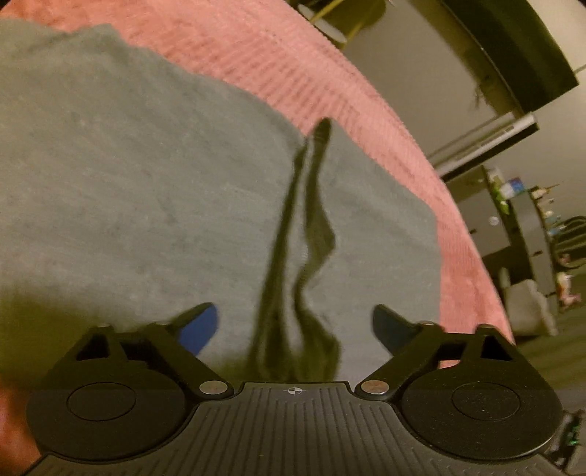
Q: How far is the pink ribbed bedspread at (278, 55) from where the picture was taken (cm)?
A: 28.8
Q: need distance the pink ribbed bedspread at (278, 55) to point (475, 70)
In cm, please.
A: 164.2
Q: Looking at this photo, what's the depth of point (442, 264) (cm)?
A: 34.4
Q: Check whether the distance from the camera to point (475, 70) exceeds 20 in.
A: yes
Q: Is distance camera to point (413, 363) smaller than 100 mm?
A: yes
